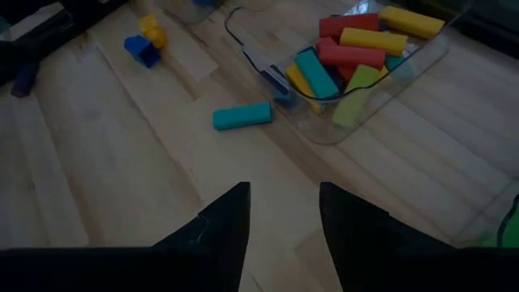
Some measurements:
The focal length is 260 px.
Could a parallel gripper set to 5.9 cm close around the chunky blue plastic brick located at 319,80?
Yes.

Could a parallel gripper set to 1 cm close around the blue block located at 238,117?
No.

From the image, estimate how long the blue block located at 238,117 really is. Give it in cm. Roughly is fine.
8 cm.

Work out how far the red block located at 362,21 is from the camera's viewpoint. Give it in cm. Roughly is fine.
34 cm.

